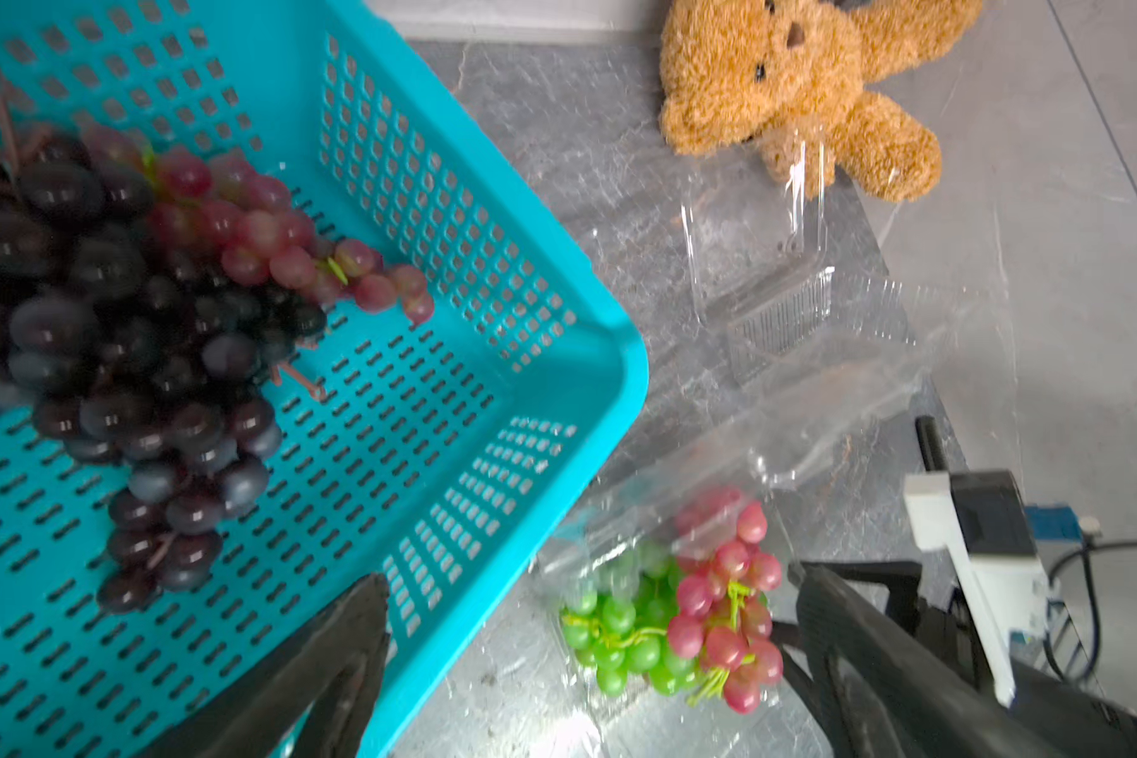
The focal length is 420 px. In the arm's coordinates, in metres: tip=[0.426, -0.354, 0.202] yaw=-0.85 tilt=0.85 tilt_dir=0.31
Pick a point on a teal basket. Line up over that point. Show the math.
Teal basket: at (461, 435)
Where the gripper would land: (513, 560)
Gap right in the image ≈ -0.011 m
Gap up in the image ≈ 0.057 m
Image right, in the arm's axes = (cos(yaw), sin(yaw)) = (cos(-0.85), sin(-0.85)) = (0.660, -0.751)
Image up, in the arm's axes = (-sin(yaw), cos(yaw)) = (0.751, 0.660)
Move = gap right · image right + gap up · image up = -0.011 · (0.660, -0.751) + 0.057 · (0.751, 0.660) = (0.036, 0.046) m
Target = tip + move = (0.426, -0.354) + (0.036, 0.046) = (0.462, -0.308) m
Distance to move = √(0.036² + 0.046²) = 0.058 m
Lined up before the move (within 0.02 m)? 0.058 ≥ 0.02, so no
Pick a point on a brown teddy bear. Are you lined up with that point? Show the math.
Brown teddy bear: at (769, 67)
Where the gripper would land: (513, 560)
Gap right in the image ≈ 0.191 m
Gap up in the image ≈ 0.330 m
Image right, in the arm's axes = (cos(yaw), sin(yaw)) = (cos(-0.85), sin(-0.85)) = (0.660, -0.751)
Image up, in the arm's axes = (-sin(yaw), cos(yaw)) = (0.751, 0.660)
Move = gap right · image right + gap up · image up = 0.191 · (0.660, -0.751) + 0.330 · (0.751, 0.660) = (0.374, 0.074) m
Target = tip + move = (0.426, -0.354) + (0.374, 0.074) = (0.800, -0.280) m
Distance to move = √(0.374² + 0.074²) = 0.381 m
Lined up (within 0.02 m)? 0.381 ≥ 0.02, so no
